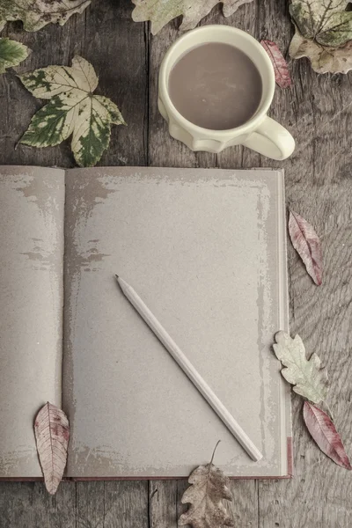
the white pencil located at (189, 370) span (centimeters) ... 17.3
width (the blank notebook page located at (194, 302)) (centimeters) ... 16.7
